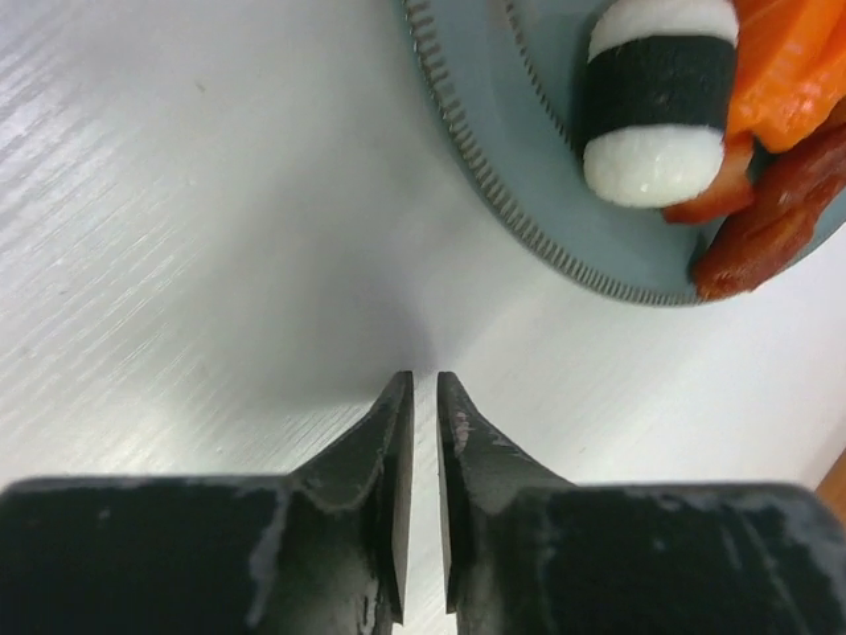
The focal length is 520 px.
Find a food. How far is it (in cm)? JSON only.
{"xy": [662, 56], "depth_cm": 10.5}
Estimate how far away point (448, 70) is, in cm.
10.5
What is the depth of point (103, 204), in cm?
10.2
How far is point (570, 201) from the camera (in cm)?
12.5
